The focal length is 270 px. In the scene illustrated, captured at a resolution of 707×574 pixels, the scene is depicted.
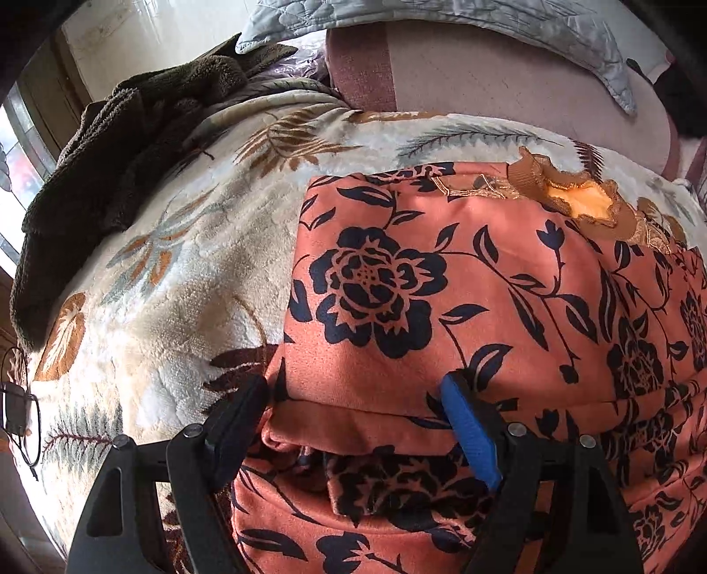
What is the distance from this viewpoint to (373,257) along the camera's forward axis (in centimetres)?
14.0

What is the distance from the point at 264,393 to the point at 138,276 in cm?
19.0

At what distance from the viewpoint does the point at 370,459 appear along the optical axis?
0.314ft

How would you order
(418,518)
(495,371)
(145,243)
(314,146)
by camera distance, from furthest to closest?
(314,146) > (145,243) > (495,371) > (418,518)

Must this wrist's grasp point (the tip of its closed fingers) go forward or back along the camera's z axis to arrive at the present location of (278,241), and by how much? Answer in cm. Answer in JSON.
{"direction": "forward", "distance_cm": 5.7}

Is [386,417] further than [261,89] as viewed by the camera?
No

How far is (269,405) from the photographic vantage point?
0.108m

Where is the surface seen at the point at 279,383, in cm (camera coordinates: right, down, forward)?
(-3.2, 3.5, 11.2)

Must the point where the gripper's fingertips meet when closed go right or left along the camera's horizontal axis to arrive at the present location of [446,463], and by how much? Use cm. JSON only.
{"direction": "right", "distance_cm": 4.0}

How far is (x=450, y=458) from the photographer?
0.096 meters

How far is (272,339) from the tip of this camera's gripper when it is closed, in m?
0.051

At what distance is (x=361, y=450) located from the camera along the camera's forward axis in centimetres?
9.4

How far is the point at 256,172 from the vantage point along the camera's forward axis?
0.769 feet

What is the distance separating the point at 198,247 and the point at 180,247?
0.026 m

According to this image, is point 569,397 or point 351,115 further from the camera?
point 351,115

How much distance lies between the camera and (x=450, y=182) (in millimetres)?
191

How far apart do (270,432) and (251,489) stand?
3.1cm

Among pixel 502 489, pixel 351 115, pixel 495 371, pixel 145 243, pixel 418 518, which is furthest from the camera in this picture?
pixel 351 115

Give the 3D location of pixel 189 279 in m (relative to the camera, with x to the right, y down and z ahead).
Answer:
(-0.108, -0.016, 0.157)

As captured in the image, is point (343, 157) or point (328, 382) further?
point (343, 157)

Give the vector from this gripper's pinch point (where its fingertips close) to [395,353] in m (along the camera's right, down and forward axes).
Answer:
(0.019, -0.014, -0.018)

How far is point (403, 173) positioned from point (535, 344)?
16.0 centimetres

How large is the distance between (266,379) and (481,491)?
0.106 m

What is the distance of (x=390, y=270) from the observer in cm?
13.5

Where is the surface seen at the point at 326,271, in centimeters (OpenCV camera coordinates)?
(-1.3, -1.6, 13.3)

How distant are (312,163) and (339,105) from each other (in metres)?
0.194

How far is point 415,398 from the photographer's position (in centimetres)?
10.3
